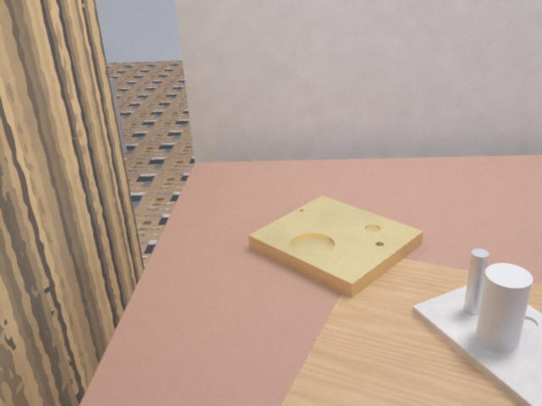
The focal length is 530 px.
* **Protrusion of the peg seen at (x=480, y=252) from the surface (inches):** 2.6
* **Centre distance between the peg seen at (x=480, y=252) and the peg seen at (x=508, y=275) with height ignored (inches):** 1.6
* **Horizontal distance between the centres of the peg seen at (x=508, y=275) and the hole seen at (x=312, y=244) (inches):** 8.8
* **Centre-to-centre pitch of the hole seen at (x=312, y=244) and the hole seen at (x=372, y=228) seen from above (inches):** 3.2
